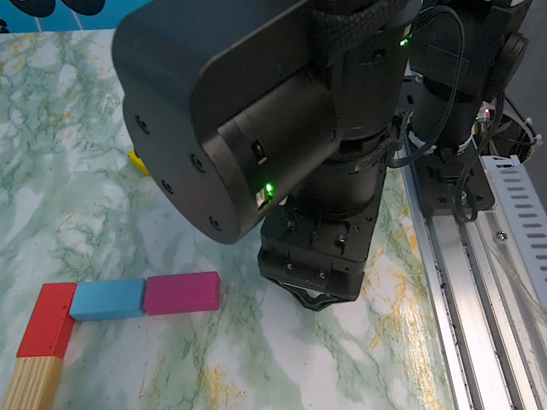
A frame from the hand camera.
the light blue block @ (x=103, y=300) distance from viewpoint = 11.8 inches.
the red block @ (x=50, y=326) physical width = 1.4 inches.
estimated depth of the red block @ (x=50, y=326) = 11.4 inches.
